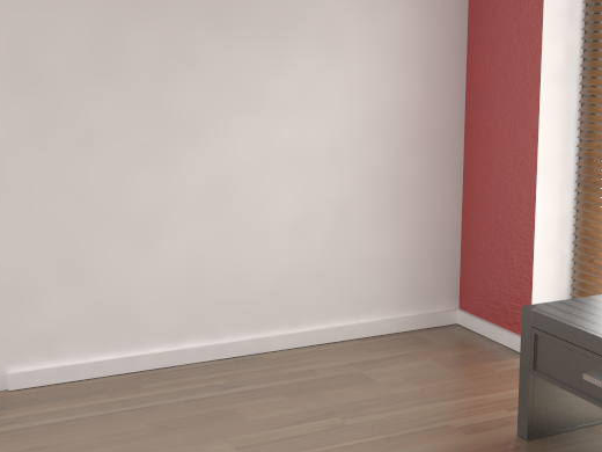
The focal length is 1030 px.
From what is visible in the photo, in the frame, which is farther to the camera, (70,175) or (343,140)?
(343,140)

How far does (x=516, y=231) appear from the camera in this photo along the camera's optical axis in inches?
161

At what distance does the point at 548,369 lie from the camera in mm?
3133

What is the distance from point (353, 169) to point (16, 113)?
4.39 feet

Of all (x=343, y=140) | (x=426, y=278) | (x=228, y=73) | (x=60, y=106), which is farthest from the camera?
(x=426, y=278)

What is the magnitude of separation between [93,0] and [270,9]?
67cm

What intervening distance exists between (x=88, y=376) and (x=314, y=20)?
5.16ft

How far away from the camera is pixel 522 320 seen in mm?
3215

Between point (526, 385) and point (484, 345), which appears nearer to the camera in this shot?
point (526, 385)

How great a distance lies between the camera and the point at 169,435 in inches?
130

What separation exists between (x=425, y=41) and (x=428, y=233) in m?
0.82

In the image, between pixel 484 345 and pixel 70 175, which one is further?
pixel 484 345

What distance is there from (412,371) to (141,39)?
158 cm

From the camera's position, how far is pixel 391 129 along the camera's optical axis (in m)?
4.20

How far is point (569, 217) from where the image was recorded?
13.3ft

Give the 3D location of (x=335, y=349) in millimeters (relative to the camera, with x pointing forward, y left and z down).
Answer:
(4149, -139, 490)

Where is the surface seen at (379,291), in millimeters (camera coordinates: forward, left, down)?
(4311, -328, 272)

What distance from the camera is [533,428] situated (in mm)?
3255

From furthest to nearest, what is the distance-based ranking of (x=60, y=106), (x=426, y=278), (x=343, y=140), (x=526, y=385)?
(x=426, y=278) → (x=343, y=140) → (x=60, y=106) → (x=526, y=385)

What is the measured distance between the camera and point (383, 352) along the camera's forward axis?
13.5 feet

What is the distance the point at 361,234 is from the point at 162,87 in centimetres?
104

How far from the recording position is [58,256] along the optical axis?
370cm

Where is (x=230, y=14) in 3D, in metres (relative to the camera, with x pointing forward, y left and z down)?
(3.81, 0.26, -0.79)
